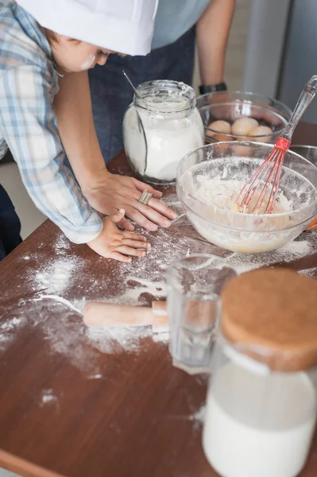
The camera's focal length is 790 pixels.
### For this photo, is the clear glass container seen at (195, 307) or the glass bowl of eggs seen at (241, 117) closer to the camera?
the clear glass container

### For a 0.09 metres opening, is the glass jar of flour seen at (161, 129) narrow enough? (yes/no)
no

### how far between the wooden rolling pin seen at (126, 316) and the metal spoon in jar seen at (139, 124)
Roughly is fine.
about 0.4 metres

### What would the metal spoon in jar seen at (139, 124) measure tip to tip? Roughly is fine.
about 0.2 metres

